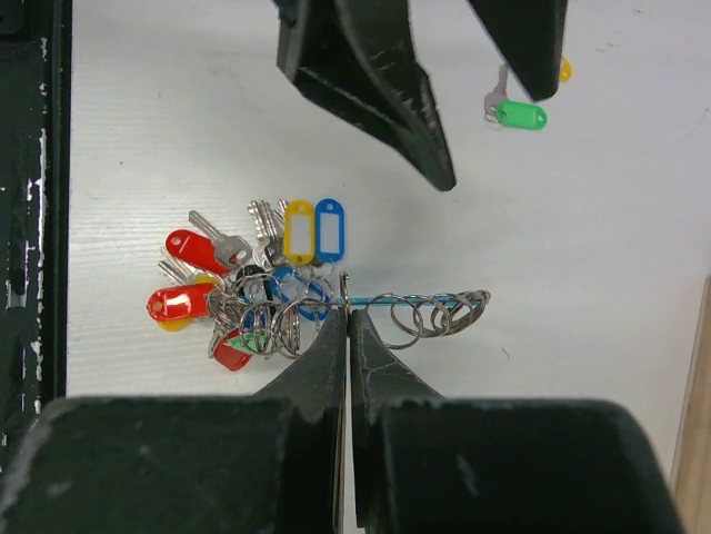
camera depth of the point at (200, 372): 28.9 cm
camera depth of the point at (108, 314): 28.5 cm
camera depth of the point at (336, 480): 6.0 cm
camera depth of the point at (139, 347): 28.5 cm
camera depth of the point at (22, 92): 29.5 cm
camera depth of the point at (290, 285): 29.6 cm
